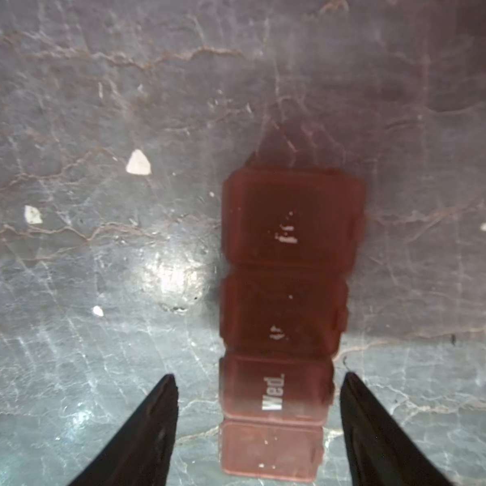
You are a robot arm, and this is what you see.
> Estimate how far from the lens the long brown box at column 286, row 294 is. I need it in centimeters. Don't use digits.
eight centimetres
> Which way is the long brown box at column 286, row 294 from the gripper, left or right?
right
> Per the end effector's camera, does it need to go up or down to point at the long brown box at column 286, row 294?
up
